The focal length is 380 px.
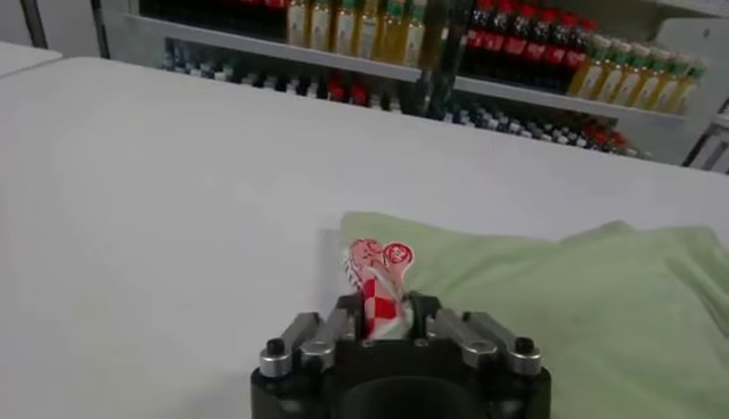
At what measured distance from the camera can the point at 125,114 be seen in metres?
0.396

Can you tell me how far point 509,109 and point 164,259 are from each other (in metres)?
1.530

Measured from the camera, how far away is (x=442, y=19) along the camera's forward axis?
1.066m

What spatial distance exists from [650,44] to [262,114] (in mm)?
1503

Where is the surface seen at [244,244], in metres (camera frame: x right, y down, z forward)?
(-0.090, 0.023, 0.272)

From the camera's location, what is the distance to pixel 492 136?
550 millimetres

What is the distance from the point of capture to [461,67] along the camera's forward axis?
122.1cm

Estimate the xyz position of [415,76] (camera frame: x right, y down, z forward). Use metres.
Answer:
(0.151, -0.435, 1.192)

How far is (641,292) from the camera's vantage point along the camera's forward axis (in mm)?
309

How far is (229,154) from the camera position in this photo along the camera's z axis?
1.214 feet

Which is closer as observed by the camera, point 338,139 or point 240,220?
point 240,220

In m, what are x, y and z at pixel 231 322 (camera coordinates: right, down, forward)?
(-0.079, 0.064, 0.216)

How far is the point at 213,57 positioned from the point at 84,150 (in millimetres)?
1167

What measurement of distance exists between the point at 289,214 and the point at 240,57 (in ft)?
4.073

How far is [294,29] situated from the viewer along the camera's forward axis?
112.0 cm

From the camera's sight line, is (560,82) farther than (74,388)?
Yes

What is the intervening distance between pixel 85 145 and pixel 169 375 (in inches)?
10.15

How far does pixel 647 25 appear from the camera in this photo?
4.907 feet

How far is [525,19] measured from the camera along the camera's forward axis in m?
1.165

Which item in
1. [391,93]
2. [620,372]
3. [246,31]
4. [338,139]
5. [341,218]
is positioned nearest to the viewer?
[620,372]

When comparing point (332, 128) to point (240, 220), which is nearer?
point (240, 220)

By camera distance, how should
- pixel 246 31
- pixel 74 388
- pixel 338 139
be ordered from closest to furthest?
pixel 74 388, pixel 338 139, pixel 246 31

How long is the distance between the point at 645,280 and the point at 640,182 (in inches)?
10.32
